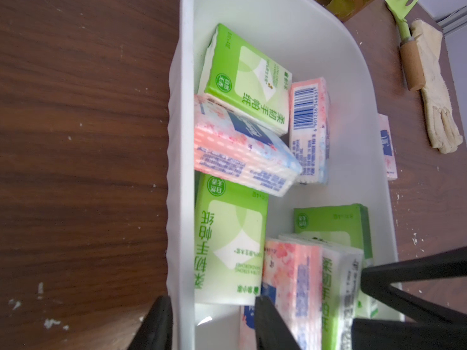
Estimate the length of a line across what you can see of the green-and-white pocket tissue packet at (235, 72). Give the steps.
True size ≈ 7.4 cm
Opposite edges: (205, 57), (288, 99)
Size in pixels = √((288 − 205)² + (99 − 57)²) = 93 px
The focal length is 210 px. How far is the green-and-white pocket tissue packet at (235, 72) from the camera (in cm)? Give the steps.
Distance = focal length × true size ÷ size in pixels = 210 × 7.4 ÷ 93 = 16.7 cm
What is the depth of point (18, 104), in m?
0.12
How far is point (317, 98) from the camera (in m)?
0.17
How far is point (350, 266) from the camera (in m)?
0.14
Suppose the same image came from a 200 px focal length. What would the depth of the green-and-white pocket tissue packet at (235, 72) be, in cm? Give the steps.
Distance = focal length × true size ÷ size in pixels = 200 × 7.4 ÷ 93 = 15.9 cm
